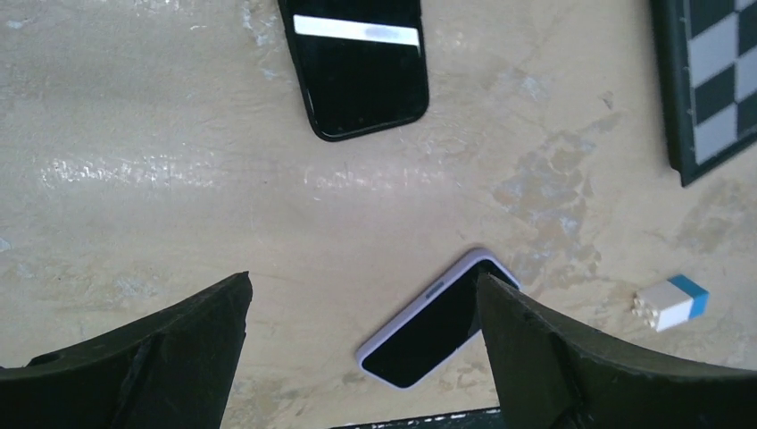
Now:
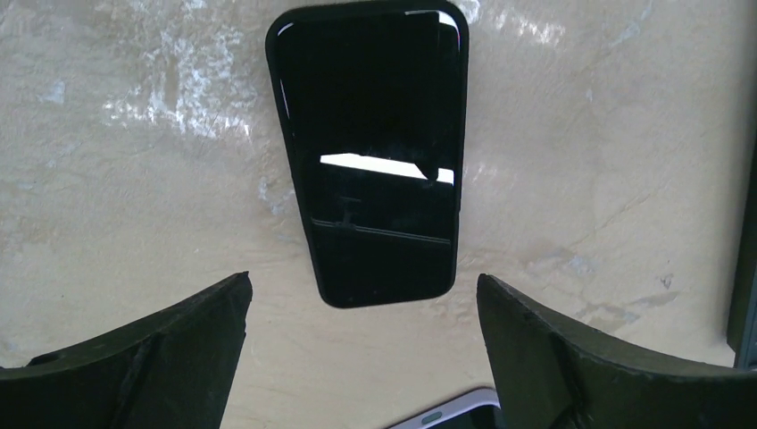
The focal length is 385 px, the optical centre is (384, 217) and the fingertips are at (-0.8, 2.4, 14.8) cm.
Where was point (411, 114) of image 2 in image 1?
out of view
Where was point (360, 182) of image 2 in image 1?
out of view
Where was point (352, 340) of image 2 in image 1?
[347, 198]
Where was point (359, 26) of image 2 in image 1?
out of view
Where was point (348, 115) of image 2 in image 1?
out of view
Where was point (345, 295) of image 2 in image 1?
[334, 125]
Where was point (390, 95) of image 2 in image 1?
out of view
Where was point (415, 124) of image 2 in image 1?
out of view
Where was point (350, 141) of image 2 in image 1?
out of view
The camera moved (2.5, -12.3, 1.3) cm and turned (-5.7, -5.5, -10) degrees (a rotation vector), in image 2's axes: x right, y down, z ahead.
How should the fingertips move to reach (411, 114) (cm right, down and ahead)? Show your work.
Same point in image 1: out of view, so can't triangulate
Depth by eye ≈ 15.6 cm
Right of the camera = (x - centre x) * depth / focal length = (411 - 384) * 15.6 / 385 = 1.1 cm
Down from the camera = (y - centre y) * depth / focal length = (114 - 217) * 15.6 / 385 = -4.2 cm
Offset = (right, down, depth) - fingertips = (1.1, -4.2, 15.6) - (-0.8, 2.4, 14.8) = (1.9, -6.6, 0.8) cm
If I closed now, would that point be between the fingertips? no
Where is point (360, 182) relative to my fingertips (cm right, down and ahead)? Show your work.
Same point in image 1: out of view, so can't triangulate
Depth by eye ≈ 17.2 cm
Right of the camera = (x - centre x) * depth / focal length = (360 - 384) * 17.2 / 385 = -1.1 cm
Down from the camera = (y - centre y) * depth / focal length = (182 - 217) * 17.2 / 385 = -1.6 cm
Offset = (right, down, depth) - fingertips = (-1.1, -1.6, 17.2) - (-0.8, 2.4, 14.8) = (-0.3, -4.0, 2.4) cm
If I closed now, would that point be between the fingertips? no
